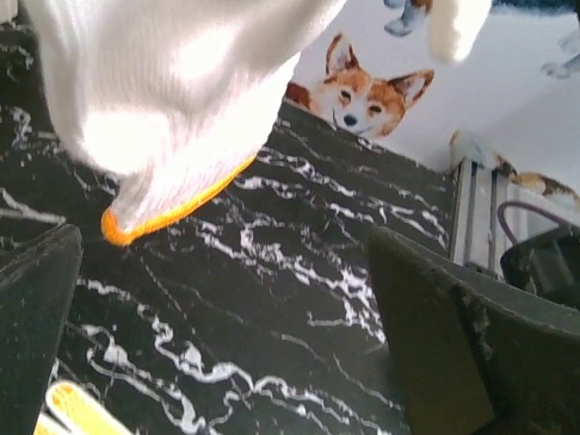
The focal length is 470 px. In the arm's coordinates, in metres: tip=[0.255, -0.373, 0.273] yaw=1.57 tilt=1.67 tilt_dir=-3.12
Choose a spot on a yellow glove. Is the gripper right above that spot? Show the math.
Yellow glove: at (86, 434)
Going straight down, the gripper lands: below the image
Gap right in the image ≈ -0.040 m
Gap up in the image ≈ 0.015 m
Image right, in the arm's axes = (cos(yaw), sin(yaw)) = (cos(1.57), sin(1.57)) = (0.001, 1.000)
Image up, in the arm's axes = (-sin(yaw), cos(yaw)) = (-1.000, 0.001)
Move = gap right × image right + gap up × image up = -0.040 × (0.001, 1.000) + 0.015 × (-1.000, 0.001) = (-0.015, -0.040) m
Target = tip + move = (0.255, -0.373) + (-0.015, -0.040) = (0.240, -0.413) m
Distance to move = √((-0.015)² + (-0.040)²) = 0.043 m
Lined up (within 0.02 m)? 0.043 ≥ 0.02, so no
